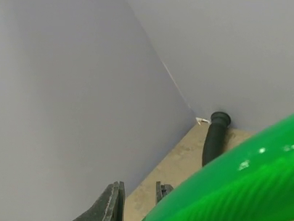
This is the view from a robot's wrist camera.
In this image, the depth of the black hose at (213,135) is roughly 80.5 cm.
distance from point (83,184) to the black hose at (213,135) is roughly 36.1 cm
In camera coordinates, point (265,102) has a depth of 69.8 cm.
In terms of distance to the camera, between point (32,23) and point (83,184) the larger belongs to point (83,184).
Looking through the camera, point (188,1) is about 66.0 cm away.
